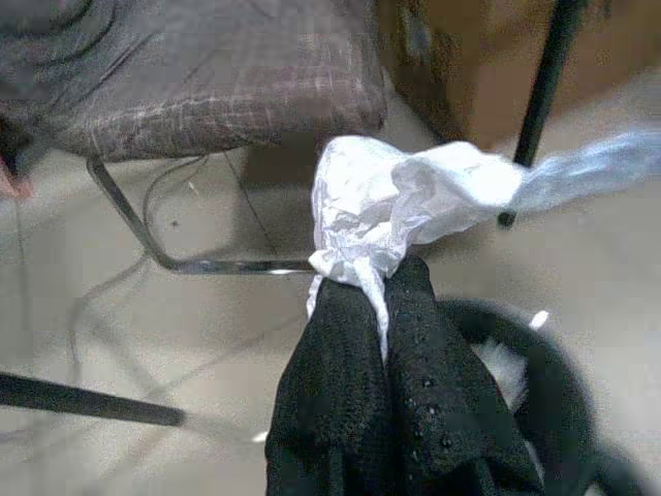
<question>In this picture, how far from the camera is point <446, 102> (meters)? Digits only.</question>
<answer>0.791</answer>
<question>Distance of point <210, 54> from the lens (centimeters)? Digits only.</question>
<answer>45.8</answer>
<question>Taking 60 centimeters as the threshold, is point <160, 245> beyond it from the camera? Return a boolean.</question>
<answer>True</answer>
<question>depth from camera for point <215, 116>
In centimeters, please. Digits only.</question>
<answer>44.0</answer>
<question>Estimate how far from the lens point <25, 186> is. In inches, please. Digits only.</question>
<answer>37.6</answer>
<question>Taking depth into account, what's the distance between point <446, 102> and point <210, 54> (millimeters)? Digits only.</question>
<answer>484</answer>
